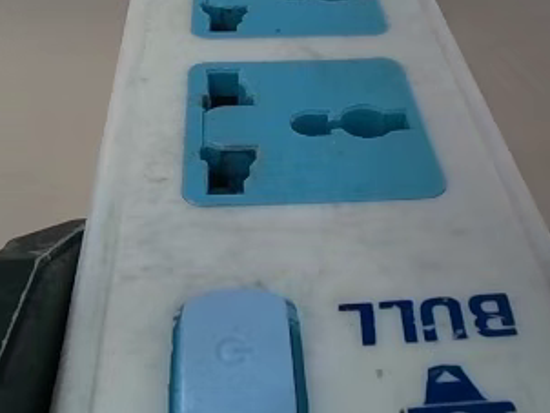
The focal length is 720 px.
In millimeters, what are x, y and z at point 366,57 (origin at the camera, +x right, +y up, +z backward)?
(14, 23, -108)

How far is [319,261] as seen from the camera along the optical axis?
78 millimetres

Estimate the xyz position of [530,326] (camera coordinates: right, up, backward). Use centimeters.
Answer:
(2.5, -1.2, -7.3)

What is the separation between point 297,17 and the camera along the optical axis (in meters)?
0.117

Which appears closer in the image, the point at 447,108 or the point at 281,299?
the point at 281,299

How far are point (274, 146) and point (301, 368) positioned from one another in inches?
1.28

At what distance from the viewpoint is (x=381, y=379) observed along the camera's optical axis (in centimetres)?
7.0

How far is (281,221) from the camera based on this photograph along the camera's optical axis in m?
0.082

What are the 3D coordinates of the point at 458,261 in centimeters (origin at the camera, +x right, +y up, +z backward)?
(2.0, -0.6, -7.8)

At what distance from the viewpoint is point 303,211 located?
0.274ft

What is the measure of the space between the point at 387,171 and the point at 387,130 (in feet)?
0.043

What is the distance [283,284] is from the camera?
0.076 metres

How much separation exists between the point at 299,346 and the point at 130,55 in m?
0.059

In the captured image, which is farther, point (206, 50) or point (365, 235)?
point (206, 50)

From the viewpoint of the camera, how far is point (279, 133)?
0.094 metres

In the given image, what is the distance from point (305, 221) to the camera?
0.270ft

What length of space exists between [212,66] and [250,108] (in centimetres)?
1.2

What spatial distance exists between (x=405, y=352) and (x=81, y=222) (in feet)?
0.149

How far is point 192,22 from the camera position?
0.381 ft

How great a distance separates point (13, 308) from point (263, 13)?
6.7 cm

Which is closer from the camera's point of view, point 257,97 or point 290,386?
point 290,386
